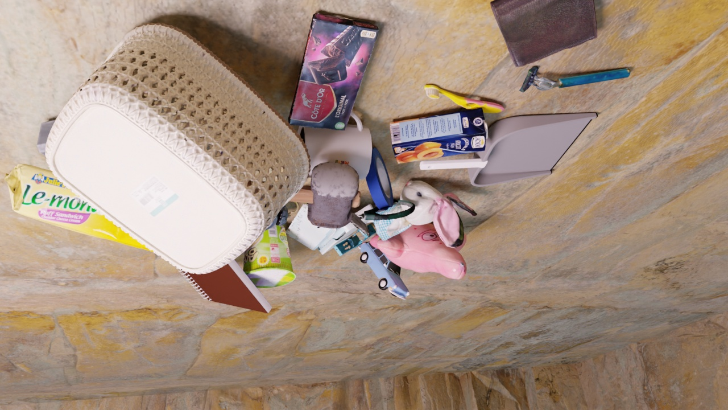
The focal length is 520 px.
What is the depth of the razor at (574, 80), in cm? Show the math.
Edges: (524, 79), (630, 72)
Actual size parallel to the image plane ≈ 13.9 cm
Apparent size = sqrt((630 - 524)^2 + (79 - 72)^2) = 106 px
Distance from the camera = focal length * actual size / apparent size = 520 * 13.9 / 106 = 68.2 cm
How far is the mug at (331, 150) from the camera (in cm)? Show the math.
Edges: (299, 132), (370, 132)
Actual size parallel to the image plane ≈ 9.7 cm
Apparent size = 370 - 299 = 71 px
Distance from the camera = focal length * actual size / apparent size = 520 * 9.7 / 71 = 71.0 cm
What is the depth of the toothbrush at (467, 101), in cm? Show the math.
Edges: (424, 87), (502, 111)
Actual size parallel to the image plane ≈ 11.0 cm
Apparent size = sqrt((502 - 424)^2 + (111 - 87)^2) = 82 px
Distance from the camera = focal length * actual size / apparent size = 520 * 11.0 / 82 = 69.8 cm
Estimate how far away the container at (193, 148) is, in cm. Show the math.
Edges: (89, 76), (266, 227)
Actual size parallel to the image plane ≈ 24.2 cm
Apparent size = sqrt((266 - 89)^2 + (227 - 76)^2) = 233 px
Distance from the camera = focal length * actual size / apparent size = 520 * 24.2 / 233 = 54.0 cm
